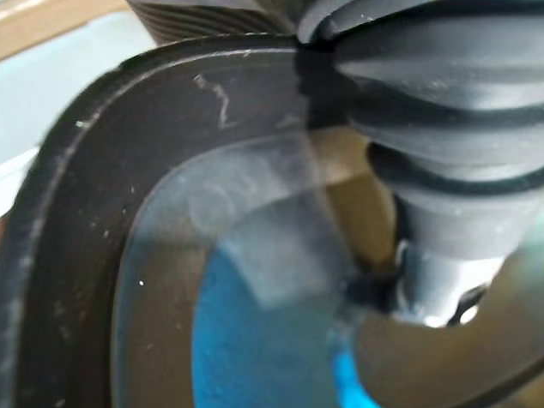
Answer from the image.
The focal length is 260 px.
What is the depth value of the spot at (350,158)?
11.5 cm

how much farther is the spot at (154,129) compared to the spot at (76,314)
2.1 cm

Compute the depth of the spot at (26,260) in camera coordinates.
3.9 cm

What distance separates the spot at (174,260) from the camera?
8.9 cm

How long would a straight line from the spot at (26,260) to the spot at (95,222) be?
2.1 cm

